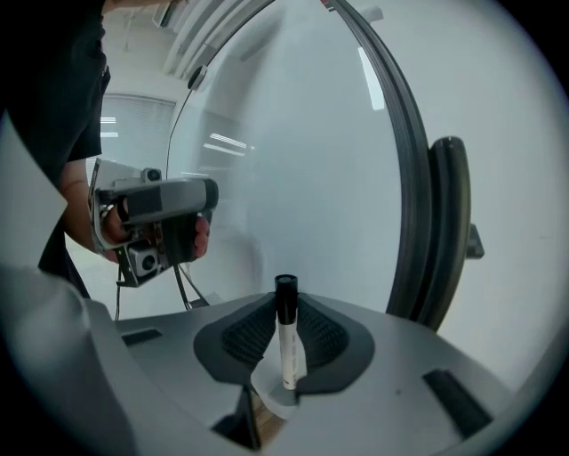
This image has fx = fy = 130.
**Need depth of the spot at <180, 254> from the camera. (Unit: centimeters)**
Roughly 12.8 centimeters.

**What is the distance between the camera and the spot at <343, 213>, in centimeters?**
Roughly 10.2 centimeters.

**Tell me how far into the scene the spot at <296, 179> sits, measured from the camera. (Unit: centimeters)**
12.6 centimeters from the camera.

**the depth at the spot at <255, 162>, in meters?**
About 0.159 meters.

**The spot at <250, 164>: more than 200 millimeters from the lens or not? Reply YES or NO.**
NO

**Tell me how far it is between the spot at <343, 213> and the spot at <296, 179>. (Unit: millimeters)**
Close to 55 millimeters.

